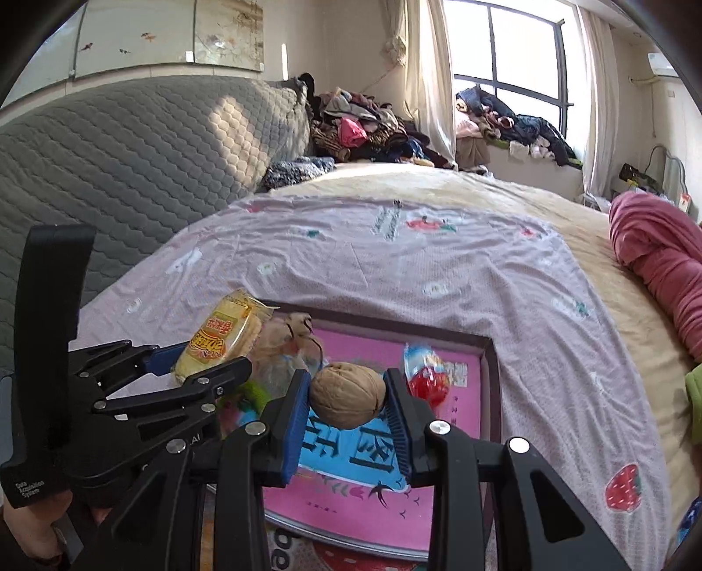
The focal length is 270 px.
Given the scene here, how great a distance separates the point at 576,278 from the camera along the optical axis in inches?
15.08

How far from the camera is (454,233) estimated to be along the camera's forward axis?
529 millimetres

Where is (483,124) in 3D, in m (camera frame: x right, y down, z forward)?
(1.224, -1.649, 1.799)

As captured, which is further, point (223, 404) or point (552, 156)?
point (552, 156)

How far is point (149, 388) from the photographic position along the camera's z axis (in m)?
0.255

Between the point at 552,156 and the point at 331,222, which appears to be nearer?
the point at 331,222

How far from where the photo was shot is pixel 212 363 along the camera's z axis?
0.157m

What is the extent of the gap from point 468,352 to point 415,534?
0.200 meters

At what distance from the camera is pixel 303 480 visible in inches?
7.44

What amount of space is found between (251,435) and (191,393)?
71 millimetres

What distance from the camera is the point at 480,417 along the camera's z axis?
0.221m

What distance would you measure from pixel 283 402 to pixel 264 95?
1.444 metres

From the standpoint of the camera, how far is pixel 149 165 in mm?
538

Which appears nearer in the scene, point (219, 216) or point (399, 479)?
point (399, 479)

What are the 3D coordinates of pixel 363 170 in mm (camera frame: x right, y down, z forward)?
(76, -677, 1212)

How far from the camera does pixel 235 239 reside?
549 mm

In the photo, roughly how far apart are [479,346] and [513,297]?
0.129 meters
